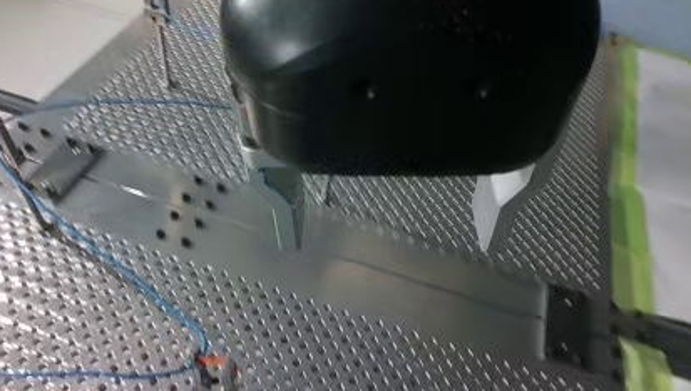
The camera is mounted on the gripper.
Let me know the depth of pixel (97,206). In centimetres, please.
59.9

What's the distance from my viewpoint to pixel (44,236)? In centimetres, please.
56.4

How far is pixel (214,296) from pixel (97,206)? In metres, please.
0.186

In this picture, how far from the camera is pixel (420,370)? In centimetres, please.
51.9

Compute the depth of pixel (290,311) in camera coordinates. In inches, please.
21.4

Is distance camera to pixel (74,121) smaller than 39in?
yep

